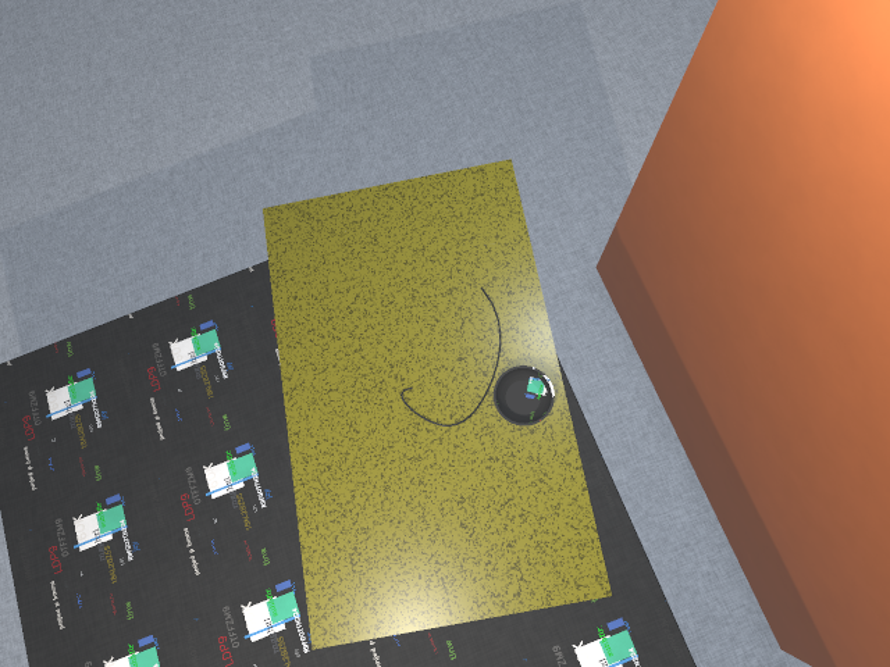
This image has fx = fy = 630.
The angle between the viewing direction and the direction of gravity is 15 deg.
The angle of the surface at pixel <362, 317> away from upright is 90 deg.
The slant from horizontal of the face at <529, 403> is 1 deg.
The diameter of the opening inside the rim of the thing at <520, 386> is 0.08 m.
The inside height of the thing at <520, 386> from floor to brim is 0.02 m.
